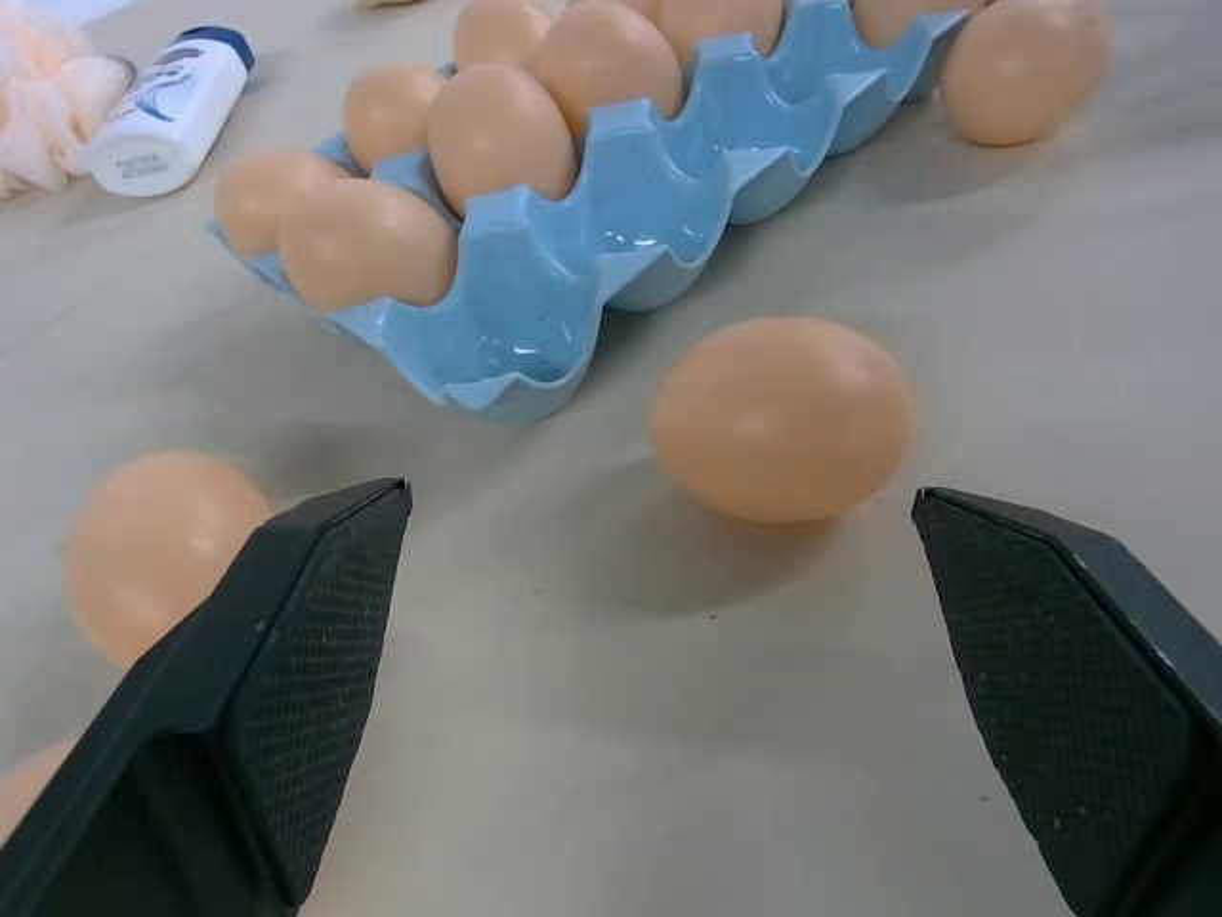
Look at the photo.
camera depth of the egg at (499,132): 8.2 in
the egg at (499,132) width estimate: 1.5 in
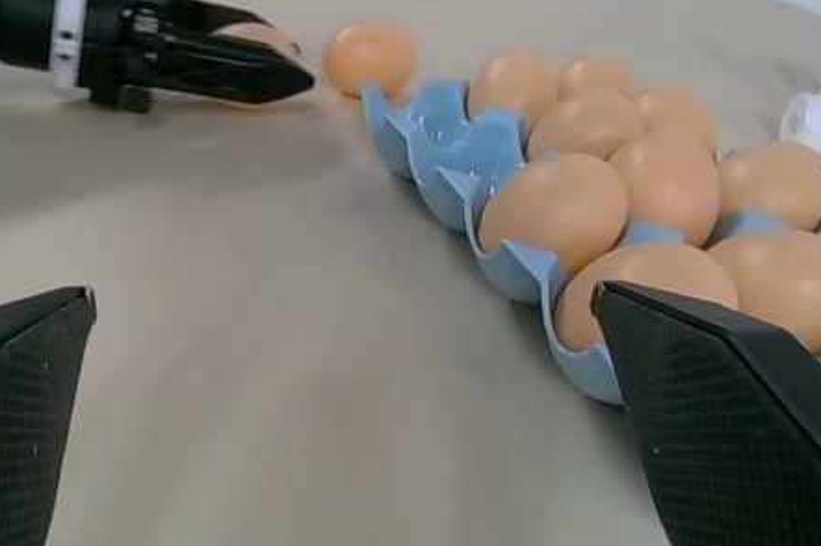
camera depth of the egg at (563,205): 9.2 in
